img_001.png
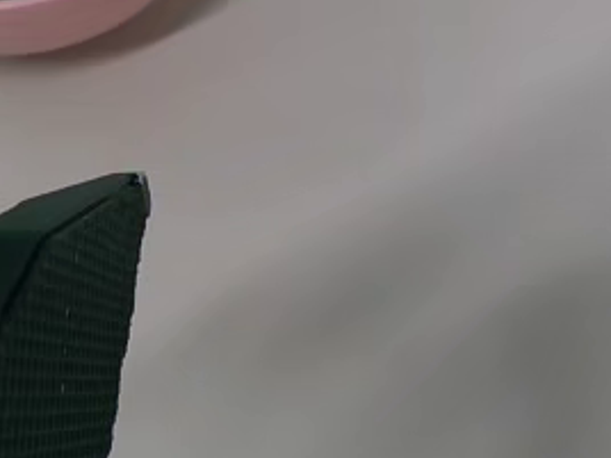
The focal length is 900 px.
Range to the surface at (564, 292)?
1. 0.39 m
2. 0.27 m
2

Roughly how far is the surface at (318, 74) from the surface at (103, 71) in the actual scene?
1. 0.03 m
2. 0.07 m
2

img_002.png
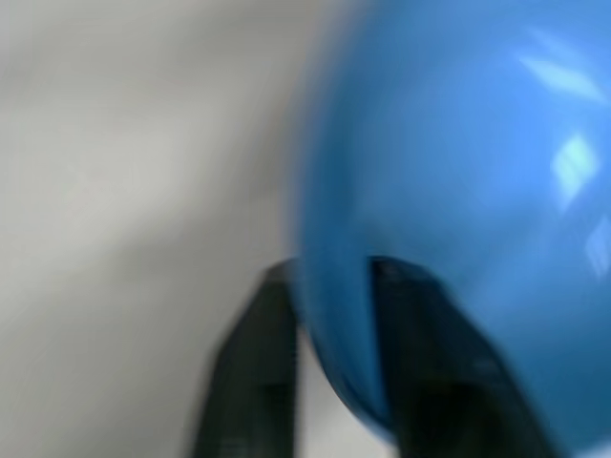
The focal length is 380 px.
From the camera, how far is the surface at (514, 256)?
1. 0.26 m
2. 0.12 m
2

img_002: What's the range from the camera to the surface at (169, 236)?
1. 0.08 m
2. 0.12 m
2

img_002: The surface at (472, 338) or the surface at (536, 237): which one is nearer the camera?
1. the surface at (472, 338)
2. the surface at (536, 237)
1

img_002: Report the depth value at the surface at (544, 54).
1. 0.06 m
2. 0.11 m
2

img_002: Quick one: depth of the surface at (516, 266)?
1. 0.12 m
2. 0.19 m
1

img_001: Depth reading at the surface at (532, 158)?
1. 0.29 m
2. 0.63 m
1

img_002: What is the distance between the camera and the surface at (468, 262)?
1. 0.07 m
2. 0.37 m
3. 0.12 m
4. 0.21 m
3

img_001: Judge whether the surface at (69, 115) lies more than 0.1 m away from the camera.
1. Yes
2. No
1

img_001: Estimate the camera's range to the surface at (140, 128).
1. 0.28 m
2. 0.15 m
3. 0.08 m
1

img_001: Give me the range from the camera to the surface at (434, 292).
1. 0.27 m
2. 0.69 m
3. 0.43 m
1

